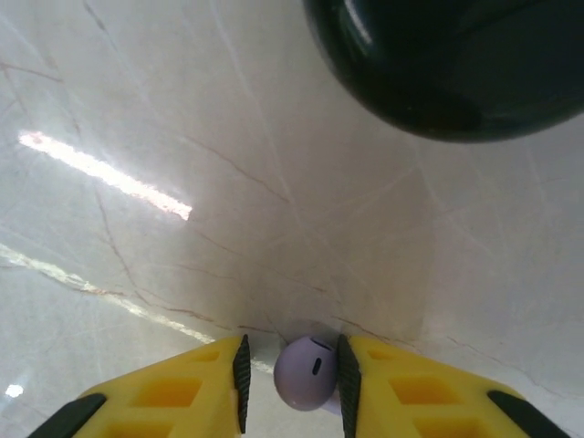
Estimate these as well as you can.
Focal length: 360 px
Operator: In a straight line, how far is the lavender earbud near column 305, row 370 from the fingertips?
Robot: About 9 mm.
